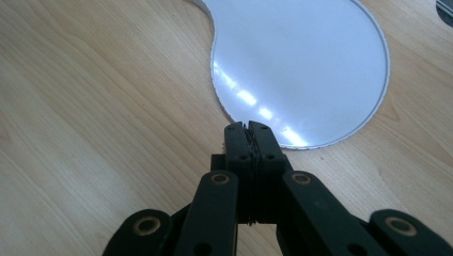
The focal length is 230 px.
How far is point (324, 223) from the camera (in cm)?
5.3
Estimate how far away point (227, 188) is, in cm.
6.8
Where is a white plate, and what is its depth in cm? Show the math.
Position in the image: (300, 59)
Opposite edges: (213, 74), (388, 74)
Apparent span = 388 - 213 = 175 px
Physical span ≈ 16.6 cm
Distance = focal length · physical span / apparent span = 230 · 16.6 / 175 = 21.8 cm
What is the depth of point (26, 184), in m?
0.237
